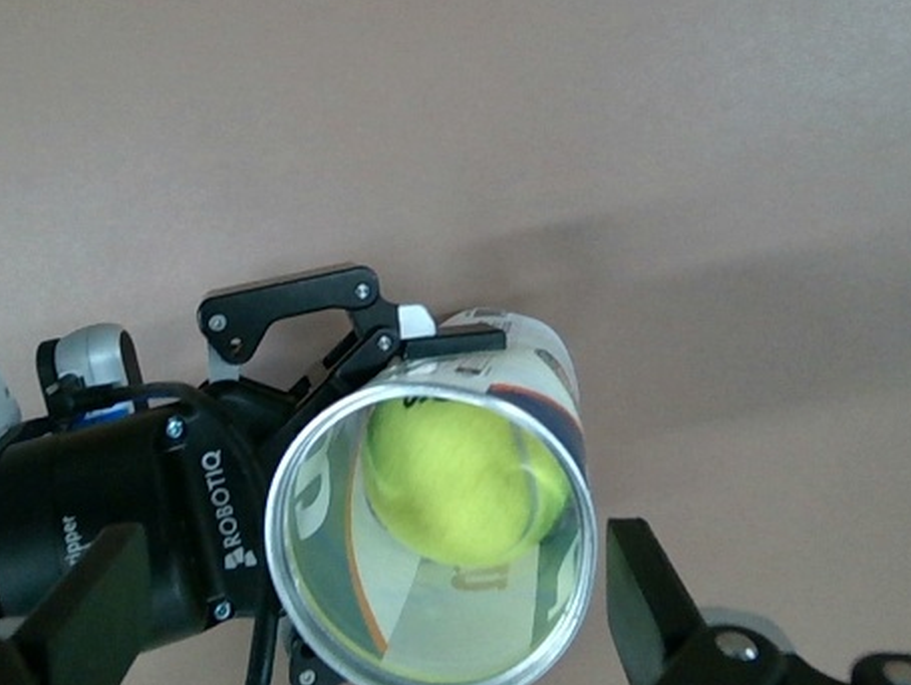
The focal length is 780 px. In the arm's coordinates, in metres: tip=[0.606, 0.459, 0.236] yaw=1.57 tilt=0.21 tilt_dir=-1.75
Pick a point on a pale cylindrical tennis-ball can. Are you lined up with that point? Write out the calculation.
Pale cylindrical tennis-ball can: pixel (436, 631)
Spot straight below the gripper: (441, 430)
Gap right in the image ~ 0.000 m
Gap up in the image ~ -0.058 m
Image right, in the arm's axes = (cos(yaw), sin(yaw)) = (cos(1.57), sin(1.57)) = (0.001, 1.000)
Image up, in the arm's axes = (-sin(yaw), cos(yaw)) = (-1.000, 0.001)
Move = gap right * image right + gap up * image up = 0.000 * (0.001, 1.000) + (-0.058) * (-1.000, 0.001) = (0.058, 0.000) m
Goal = tip + move = (0.606, 0.459) + (0.058, 0.000) = (0.664, 0.459) m
Distance to move = sqrt(0.058**2 + 0.000**2) = 0.058 m
Lined up (within 0.02 m)? 0.058 >= 0.02, so no
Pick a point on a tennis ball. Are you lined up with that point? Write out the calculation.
Tennis ball: pixel (462, 485)
Spot straight below the gripper: (441, 430)
Gap right in the image ~ 0.006 m
Gap up in the image ~ -0.017 m
Image right, in the arm's axes = (cos(yaw), sin(yaw)) = (cos(1.57), sin(1.57)) = (0.001, 1.000)
Image up, in the arm's axes = (-sin(yaw), cos(yaw)) = (-1.000, 0.001)
Move = gap right * image right + gap up * image up = 0.006 * (0.001, 1.000) + (-0.017) * (-1.000, 0.001) = (0.017, 0.006) m
Goal = tip + move = (0.606, 0.459) + (0.017, 0.006) = (0.623, 0.465) m
Distance to move = sqrt(0.017**2 + 0.006**2) = 0.018 m
Lined up (within 0.02 m)? 0.018 < 0.02, so yes
